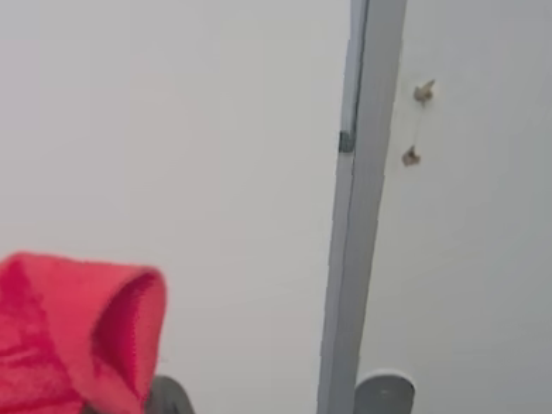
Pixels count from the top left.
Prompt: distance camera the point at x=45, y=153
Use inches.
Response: ~14.3 inches

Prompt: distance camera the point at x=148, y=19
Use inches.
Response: ~14.2 inches

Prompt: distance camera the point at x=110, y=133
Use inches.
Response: ~14.7 inches

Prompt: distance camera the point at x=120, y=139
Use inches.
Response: ~14.7 inches

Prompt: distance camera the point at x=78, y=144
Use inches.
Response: ~14.5 inches

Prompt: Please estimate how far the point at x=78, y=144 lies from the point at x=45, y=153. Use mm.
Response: ~18 millimetres

